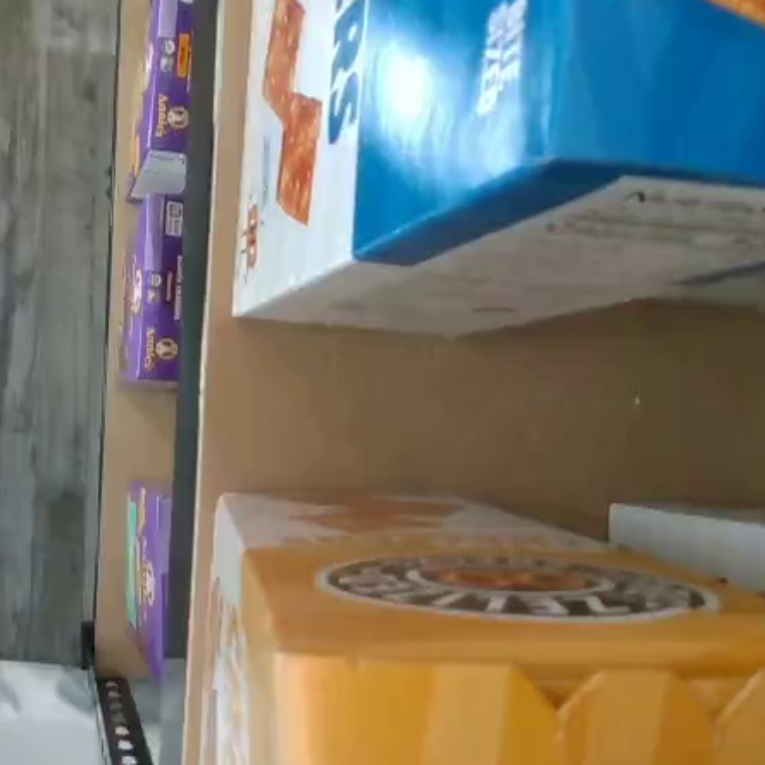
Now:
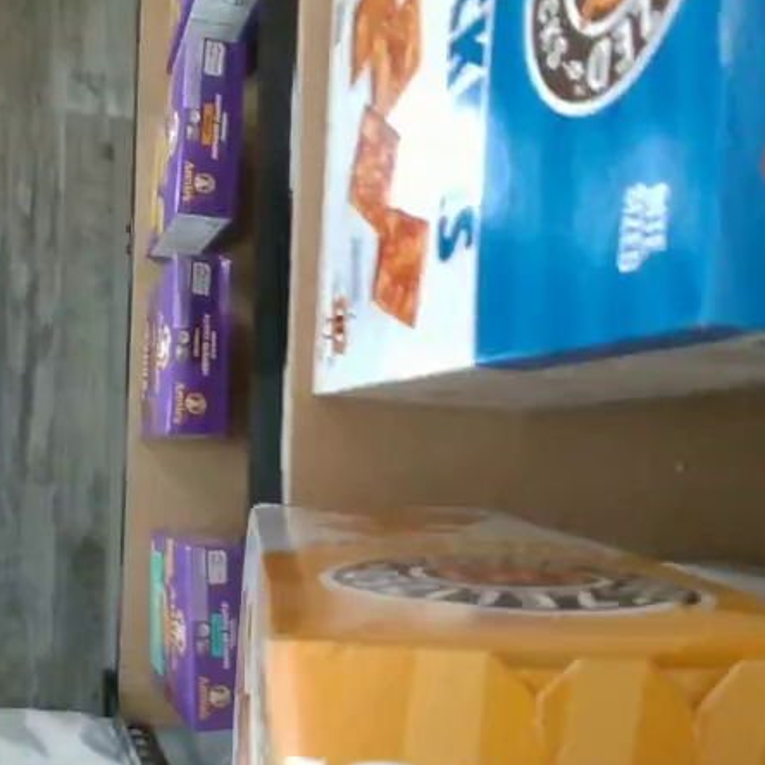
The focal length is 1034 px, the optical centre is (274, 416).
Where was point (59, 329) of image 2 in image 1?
[39, 274]
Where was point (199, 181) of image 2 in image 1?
[173, 116]
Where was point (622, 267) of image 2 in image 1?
[481, 110]
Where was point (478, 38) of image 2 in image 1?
out of view
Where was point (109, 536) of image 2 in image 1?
[87, 487]
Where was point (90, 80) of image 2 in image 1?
[72, 15]
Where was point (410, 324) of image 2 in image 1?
[305, 222]
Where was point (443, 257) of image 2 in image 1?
[332, 138]
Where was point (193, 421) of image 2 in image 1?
[163, 366]
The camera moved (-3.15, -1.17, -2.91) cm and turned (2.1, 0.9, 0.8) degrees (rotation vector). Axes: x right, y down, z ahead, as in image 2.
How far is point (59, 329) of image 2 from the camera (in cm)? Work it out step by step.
In image 1: (39, 274)
Lens distortion: small
With the camera's turn undone = (39, 274) rotated by (-2.1, -0.9, -0.8) degrees = (21, 315)
Parallax in x = 21 - 59 = -38 px
Pixels from centre = 21 - 274 = -253 px
Depth = (focal length * move right - pixels from centre * move ahead) / parallax = (1034 * (-3.15) - (-253) * (-2.91)) / (-38) = (-3257.1 - 736.23) / (-38) = -3993.33 / (-38) = 105.1 cm
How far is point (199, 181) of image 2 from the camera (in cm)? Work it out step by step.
In image 1: (173, 116)
Lens distortion: small
With the camera's turn undone = (173, 116) rotated by (-2.1, -0.9, -0.8) degrees = (154, 158)
Parallax in x = 154 - 199 = -45 px
Pixels from centre = 154 - 274 = -120 px
Depth = (focal length * move right - pixels from centre * move ahead) / parallax = (1034 * (-3.15) - (-120) * (-2.91)) / (-45) = (-3257.1 - 349.2) / (-45) = -3606.3 / (-45) = 80.1 cm
